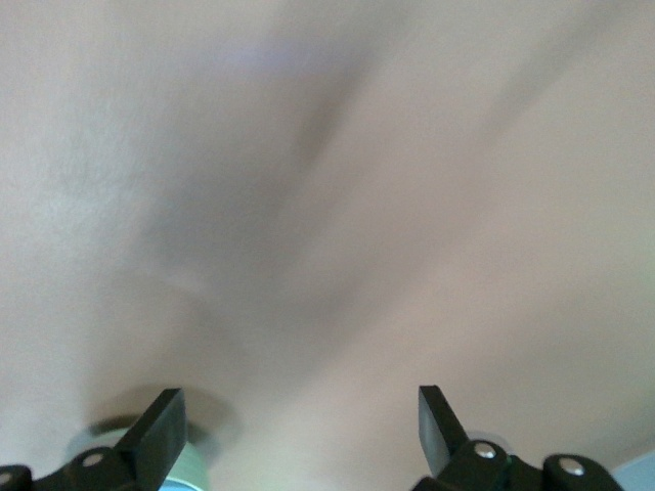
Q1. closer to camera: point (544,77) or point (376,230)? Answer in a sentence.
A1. In the depth comparison of point (544,77) and point (376,230), the closer one is point (544,77).

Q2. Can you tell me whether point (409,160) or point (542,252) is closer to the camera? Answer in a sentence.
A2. Of point (542,252) and point (409,160), the one nearer the lens is point (409,160).

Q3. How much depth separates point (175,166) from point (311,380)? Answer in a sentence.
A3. Depth-wise, point (311,380) exceeds point (175,166) by 13.2 cm.

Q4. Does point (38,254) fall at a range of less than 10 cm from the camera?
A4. no

